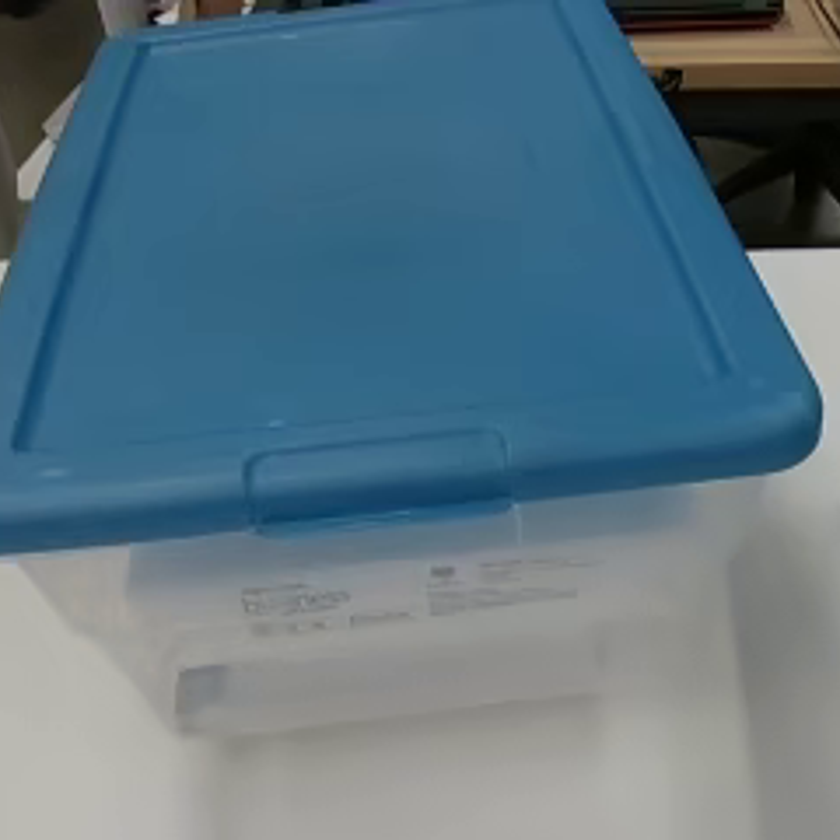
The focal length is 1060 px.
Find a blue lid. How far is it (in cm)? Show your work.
Pixel: (393, 260)
Edges: (1, 299), (725, 225)
Apparent span = sqrt((725 - 1)**2 + (299 - 225)**2) = 728 px
Real span ~ 28.3 cm
Distance from the camera = focal length * real span / apparent span = 1060 * 28.3 / 728 = 41.2 cm
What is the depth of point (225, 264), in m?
0.43
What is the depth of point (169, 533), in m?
0.34
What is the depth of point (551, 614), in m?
0.43
